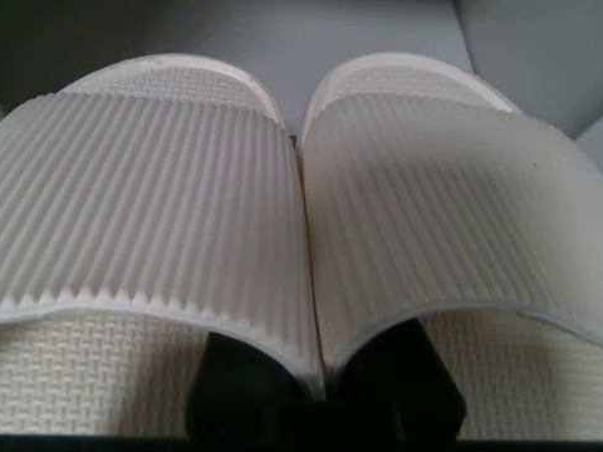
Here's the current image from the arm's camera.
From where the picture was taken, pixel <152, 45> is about 299mm away.
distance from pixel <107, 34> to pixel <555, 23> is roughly 287mm
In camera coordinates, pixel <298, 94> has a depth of 288mm.
